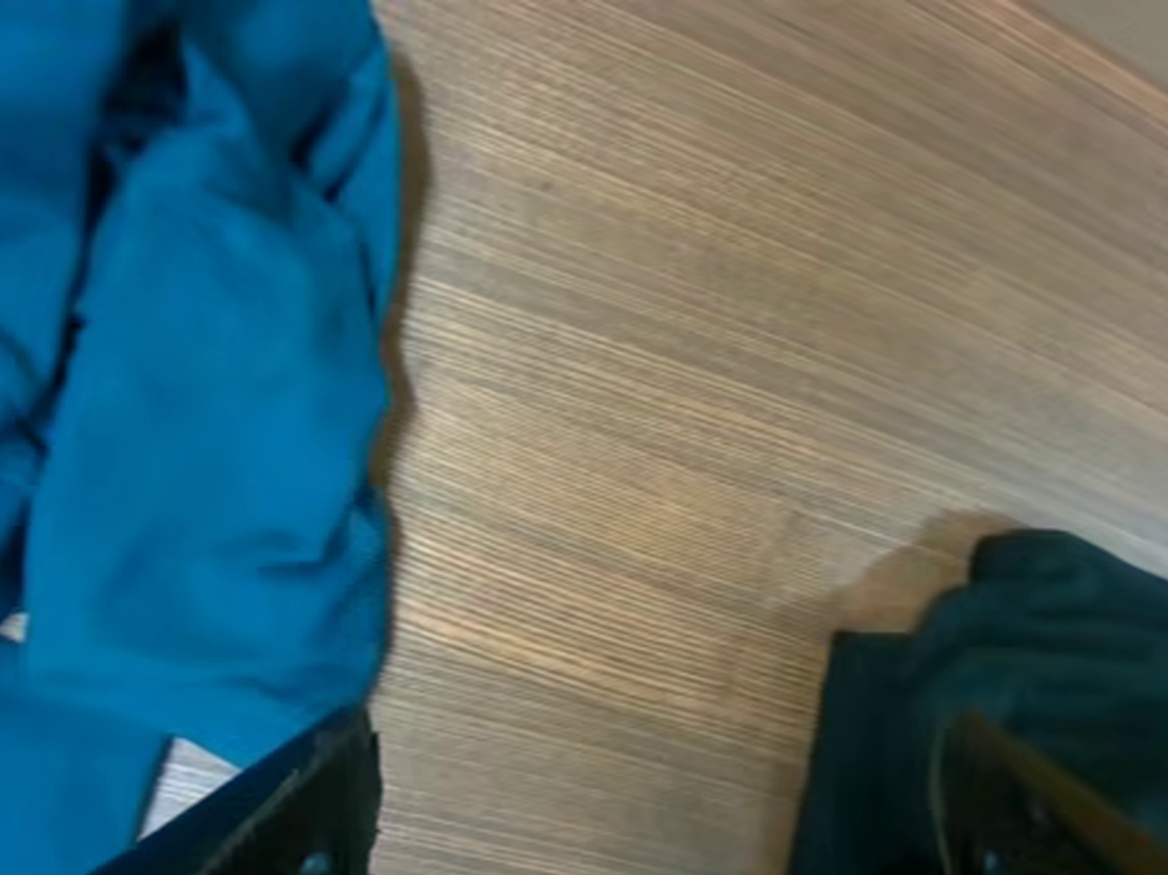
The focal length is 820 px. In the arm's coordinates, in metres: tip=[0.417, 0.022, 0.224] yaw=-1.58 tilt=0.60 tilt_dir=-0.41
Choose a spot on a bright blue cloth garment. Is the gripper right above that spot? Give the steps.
Bright blue cloth garment: at (125, 152)
Spot straight below the gripper: (507, 593)
Offset right in the image ~ -0.121 m
Offset up in the image ~ 0.137 m
Image right, in the arm's axes = (cos(yaw), sin(yaw)) = (cos(-1.58), sin(-1.58)) = (-0.009, -1.000)
Image up, in the arm's axes = (-sin(yaw), cos(yaw)) = (1.000, -0.009)
Move = offset right * image right + offset up * image up = -0.121 * (-0.009, -1.000) + 0.137 * (1.000, -0.009) = (0.138, 0.120) m
Target = tip + move = (0.417, 0.022) + (0.138, 0.120) = (0.555, 0.142) m
Length of the move = sqrt(0.138**2 + 0.120**2) = 0.183 m
Lined up (within 0.02 m)? 0.183 >= 0.02, so no
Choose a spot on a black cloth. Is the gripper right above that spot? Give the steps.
Black cloth: at (1070, 646)
Spot straight below the gripper: (507, 593)
Offset right in the image ~ 0.235 m
Offset up in the image ~ -0.024 m
Image right, in the arm's axes = (cos(yaw), sin(yaw)) = (cos(-1.58), sin(-1.58)) = (-0.009, -1.000)
Image up, in the arm's axes = (-sin(yaw), cos(yaw)) = (1.000, -0.009)
Move = offset right * image right + offset up * image up = 0.235 * (-0.009, -1.000) + (-0.024) * (1.000, -0.009) = (-0.026, -0.235) m
Target = tip + move = (0.417, 0.022) + (-0.026, -0.235) = (0.391, -0.213) m
Length of the move = sqrt((-0.026)**2 + (-0.235)**2) = 0.236 m
Lined up (within 0.02 m)? 0.236 >= 0.02, so no
